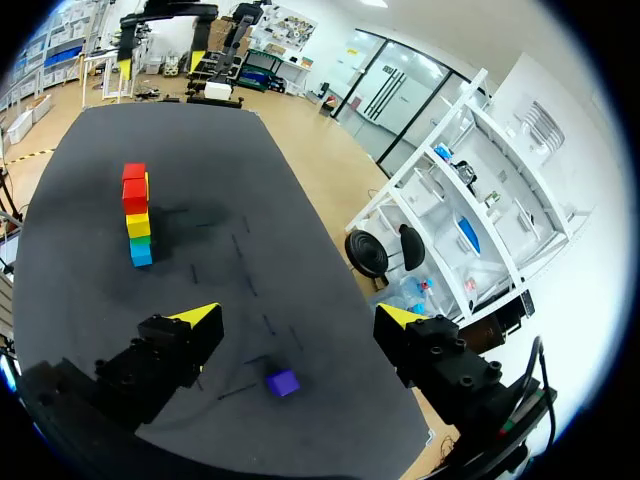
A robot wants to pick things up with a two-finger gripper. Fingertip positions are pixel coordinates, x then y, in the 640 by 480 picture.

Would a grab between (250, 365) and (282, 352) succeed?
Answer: No

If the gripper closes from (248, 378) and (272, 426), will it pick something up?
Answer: No

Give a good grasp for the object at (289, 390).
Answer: [[256, 380], [300, 382]]

